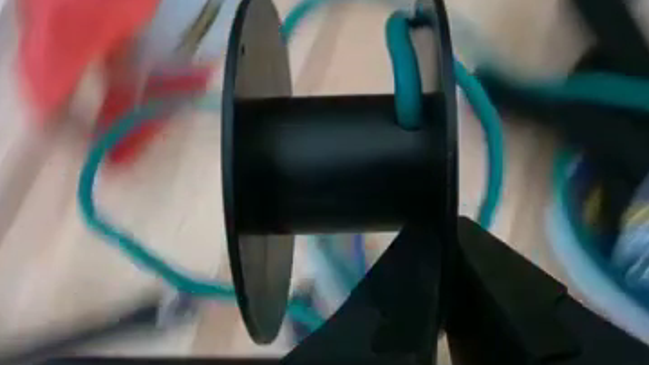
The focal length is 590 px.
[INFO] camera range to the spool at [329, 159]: 105 millimetres
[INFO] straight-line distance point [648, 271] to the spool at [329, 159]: 159 millimetres
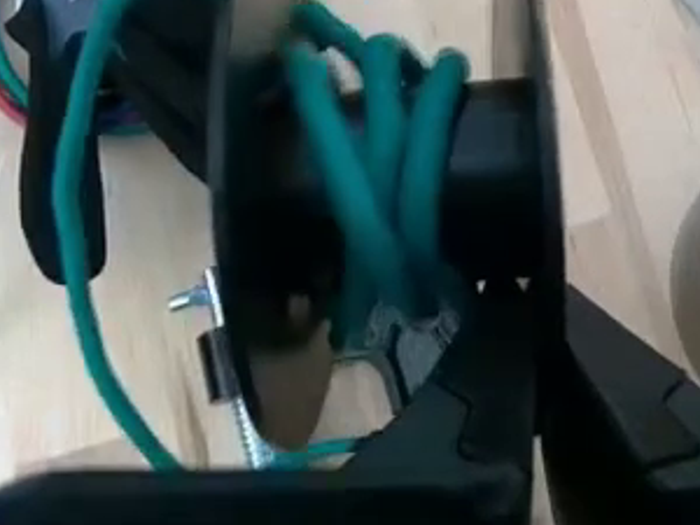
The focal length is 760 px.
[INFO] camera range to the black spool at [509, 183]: 101 millimetres
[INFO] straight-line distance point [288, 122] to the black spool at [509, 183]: 33 millimetres
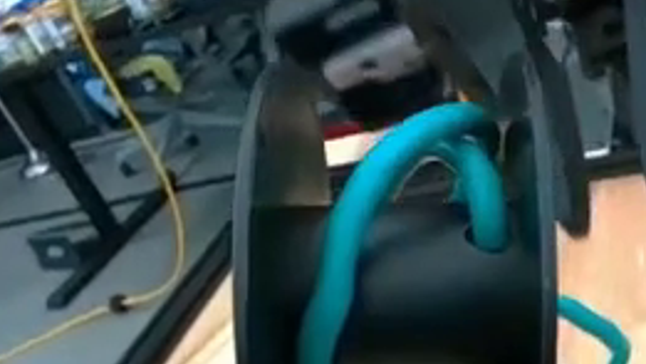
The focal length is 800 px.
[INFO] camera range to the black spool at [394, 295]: 113 millimetres
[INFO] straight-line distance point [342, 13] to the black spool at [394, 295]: 143 millimetres
